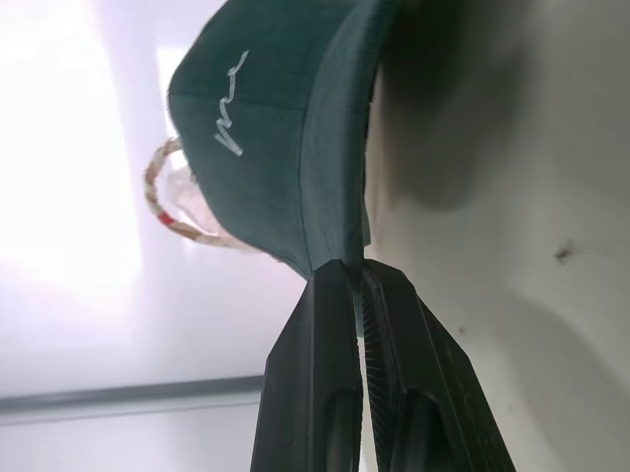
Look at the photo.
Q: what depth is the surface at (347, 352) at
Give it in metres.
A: 0.067 m
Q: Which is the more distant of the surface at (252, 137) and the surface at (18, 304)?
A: the surface at (18, 304)
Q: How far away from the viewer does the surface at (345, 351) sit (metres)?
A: 0.067 m
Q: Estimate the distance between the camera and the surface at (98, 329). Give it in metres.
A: 0.858 m
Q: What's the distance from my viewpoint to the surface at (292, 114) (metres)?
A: 0.183 m
